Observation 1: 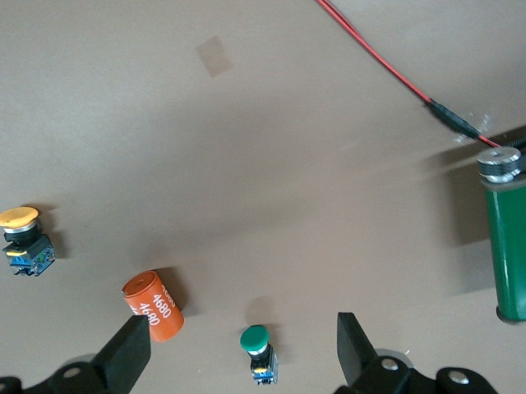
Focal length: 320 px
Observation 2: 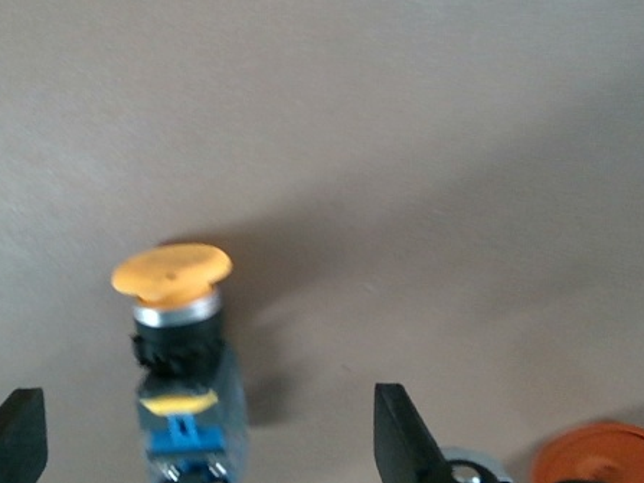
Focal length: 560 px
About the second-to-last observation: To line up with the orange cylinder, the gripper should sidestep left.
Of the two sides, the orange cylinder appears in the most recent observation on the right.
